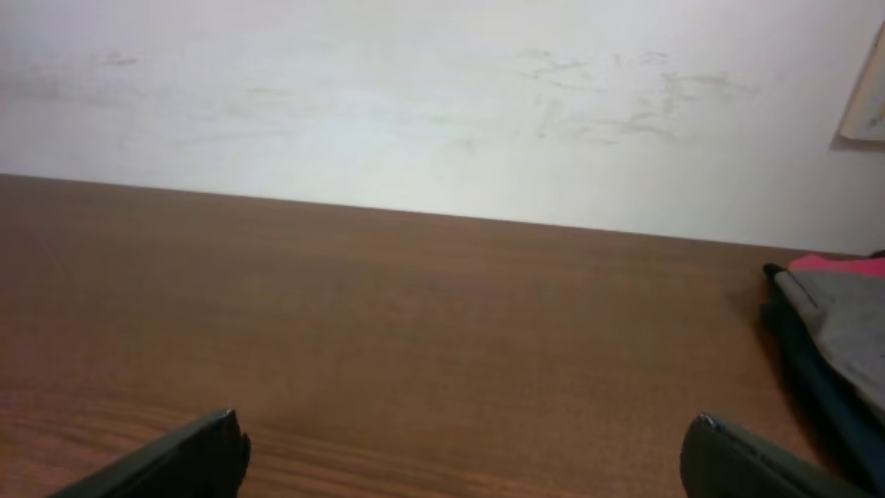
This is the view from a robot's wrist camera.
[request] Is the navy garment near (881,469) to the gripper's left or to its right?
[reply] For alignment with the navy garment near (881,469), the direction of travel is right.
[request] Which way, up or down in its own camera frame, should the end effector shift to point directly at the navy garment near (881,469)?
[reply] In the wrist camera image, pointing straight at the navy garment near (881,469) requires the gripper to move down.
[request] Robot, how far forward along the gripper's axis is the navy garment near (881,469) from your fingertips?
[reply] The navy garment near (881,469) lies ahead of the gripper tips, along the gripper axis, by 13 centimeters.
